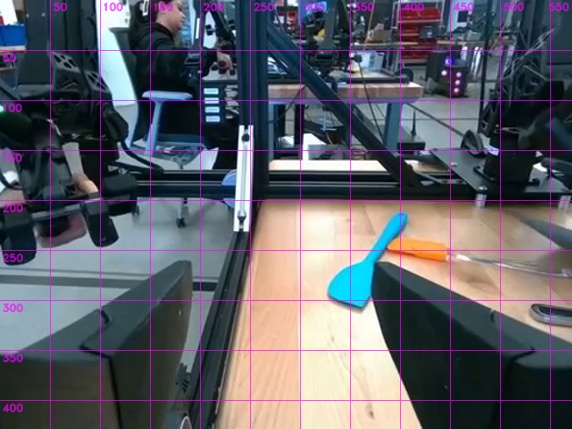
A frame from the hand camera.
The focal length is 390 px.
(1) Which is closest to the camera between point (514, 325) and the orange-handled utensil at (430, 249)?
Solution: point (514, 325)
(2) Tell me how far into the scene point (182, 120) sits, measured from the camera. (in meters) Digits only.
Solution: 2.037
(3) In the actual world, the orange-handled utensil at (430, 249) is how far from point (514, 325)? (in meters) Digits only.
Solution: 0.372
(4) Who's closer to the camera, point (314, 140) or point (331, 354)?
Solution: point (331, 354)
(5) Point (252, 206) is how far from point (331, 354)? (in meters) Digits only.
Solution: 0.253
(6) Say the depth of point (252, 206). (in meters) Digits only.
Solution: 0.508
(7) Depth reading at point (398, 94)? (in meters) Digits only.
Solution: 1.717
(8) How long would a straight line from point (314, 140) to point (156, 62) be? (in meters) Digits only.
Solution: 1.707
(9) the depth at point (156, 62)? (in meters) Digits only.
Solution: 1.890
